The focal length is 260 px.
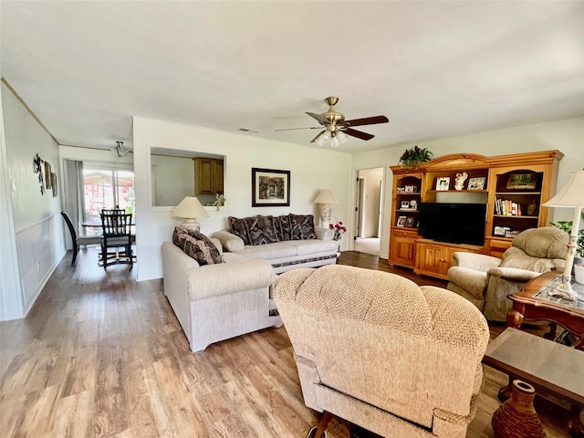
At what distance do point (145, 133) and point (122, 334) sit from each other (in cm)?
273

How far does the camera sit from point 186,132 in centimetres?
414

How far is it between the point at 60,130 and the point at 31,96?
1.87 meters

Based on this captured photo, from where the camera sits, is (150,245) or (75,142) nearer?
(150,245)

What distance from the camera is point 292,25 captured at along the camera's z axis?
5.53ft

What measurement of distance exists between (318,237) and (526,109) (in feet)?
11.3

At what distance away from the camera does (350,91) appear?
271cm

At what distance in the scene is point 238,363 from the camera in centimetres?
206

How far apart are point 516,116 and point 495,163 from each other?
666 mm

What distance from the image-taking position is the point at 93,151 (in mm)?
6230

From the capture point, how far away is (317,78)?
2.41 metres

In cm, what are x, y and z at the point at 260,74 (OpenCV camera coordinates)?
(-28, -130, 237)

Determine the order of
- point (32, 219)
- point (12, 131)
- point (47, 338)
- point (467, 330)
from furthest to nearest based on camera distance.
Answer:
point (32, 219) → point (12, 131) → point (47, 338) → point (467, 330)

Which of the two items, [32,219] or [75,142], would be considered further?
[75,142]

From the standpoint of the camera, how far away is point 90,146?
6000 mm

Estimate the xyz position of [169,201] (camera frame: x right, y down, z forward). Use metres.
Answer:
(-3.12, -0.45, 6.70)

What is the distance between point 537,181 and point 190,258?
467 centimetres

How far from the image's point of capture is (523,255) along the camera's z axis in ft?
9.84

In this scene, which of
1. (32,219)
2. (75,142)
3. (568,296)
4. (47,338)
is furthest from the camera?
(75,142)

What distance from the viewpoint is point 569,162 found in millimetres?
3510

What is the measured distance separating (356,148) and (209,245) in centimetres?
425

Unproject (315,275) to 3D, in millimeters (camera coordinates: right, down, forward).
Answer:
(97, 235, 1102)

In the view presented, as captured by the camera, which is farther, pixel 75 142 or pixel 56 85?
pixel 75 142
